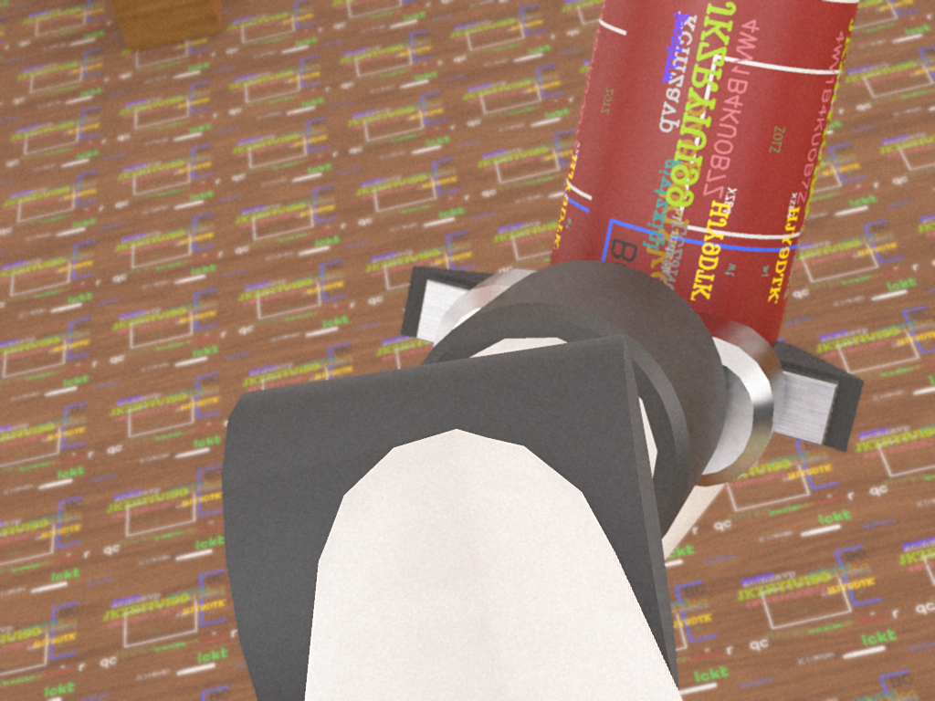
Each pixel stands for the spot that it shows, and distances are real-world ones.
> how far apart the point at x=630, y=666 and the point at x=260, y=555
13.6 cm.
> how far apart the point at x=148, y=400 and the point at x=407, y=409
220.2 cm.
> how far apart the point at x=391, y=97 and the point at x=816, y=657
126.3 cm.
